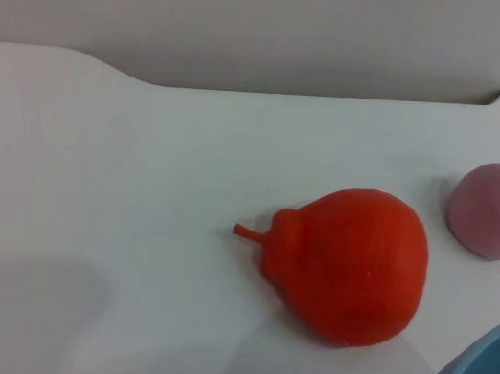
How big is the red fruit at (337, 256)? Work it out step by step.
Actual size ≈ 7.9 cm
Edge pixels: (318, 199), (366, 344)
Apparent size = sqrt((366 - 318)^2 + (344 - 199)^2) = 153 px
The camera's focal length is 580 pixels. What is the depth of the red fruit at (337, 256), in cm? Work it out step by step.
Depth = focal length * actual size / apparent size = 580 * 7.9 / 153 = 29.9 cm
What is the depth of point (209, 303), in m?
0.296
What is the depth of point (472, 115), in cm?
48.3
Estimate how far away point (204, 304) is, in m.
0.294
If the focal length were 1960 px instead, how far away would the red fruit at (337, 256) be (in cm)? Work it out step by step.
Depth = focal length * actual size / apparent size = 1960 * 7.9 / 153 = 101.2 cm
